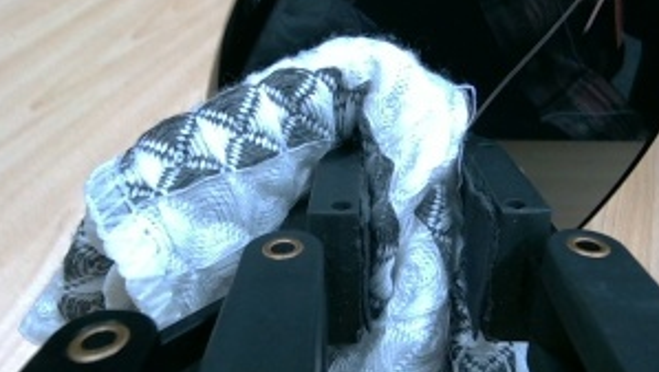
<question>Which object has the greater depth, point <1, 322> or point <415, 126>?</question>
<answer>point <1, 322></answer>
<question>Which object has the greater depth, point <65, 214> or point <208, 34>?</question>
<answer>point <208, 34></answer>
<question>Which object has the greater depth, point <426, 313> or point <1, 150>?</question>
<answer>point <1, 150></answer>
